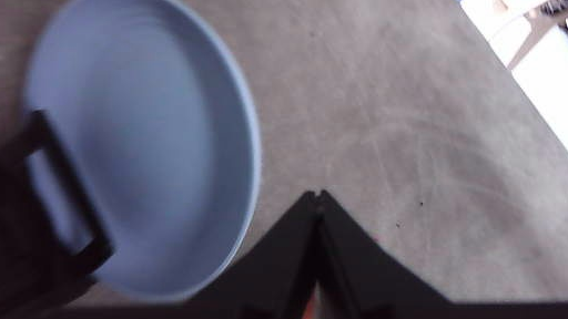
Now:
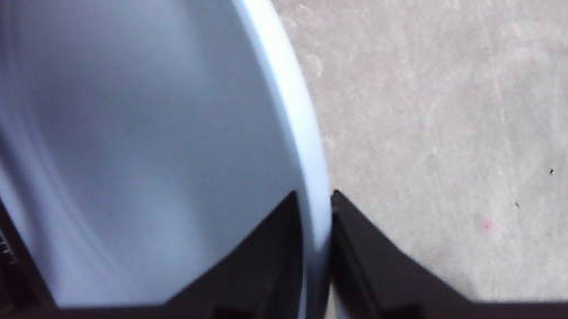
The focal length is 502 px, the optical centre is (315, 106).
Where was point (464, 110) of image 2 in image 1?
[353, 161]
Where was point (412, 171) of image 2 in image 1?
hidden
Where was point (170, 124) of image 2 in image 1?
[173, 121]
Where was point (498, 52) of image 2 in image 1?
[375, 125]
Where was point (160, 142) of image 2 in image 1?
[167, 132]
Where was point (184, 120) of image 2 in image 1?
[180, 117]
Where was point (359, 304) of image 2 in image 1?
on the gripper
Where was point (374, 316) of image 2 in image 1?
on the gripper
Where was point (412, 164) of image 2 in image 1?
hidden
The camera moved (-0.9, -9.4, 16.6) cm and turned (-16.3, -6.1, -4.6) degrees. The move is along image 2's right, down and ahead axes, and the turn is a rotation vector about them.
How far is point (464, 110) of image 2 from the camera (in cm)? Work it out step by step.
Same point in image 1: (353, 161)
Lens distortion: small
Corrected for the turn = (353, 161) rotated by (16.3, 6.1, 4.6) degrees = (409, 22)
Parallax in y = 22 − 110 = -88 px
Pixels from centre = 22 − 106 = -84 px
Depth = (focal length × move down − pixels from centre × move ahead) ÷ parallax = (502 × (-9.4) − (-84) × 16.6) ÷ (-88) = (-4718.8 − (-1394.4)) ÷ (-88) = -3324.4 ÷ (-88) = 37.8 cm
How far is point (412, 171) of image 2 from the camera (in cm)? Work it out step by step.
Same point in image 1: hidden, so can't triangulate
Depth ≈ 35.1 cm
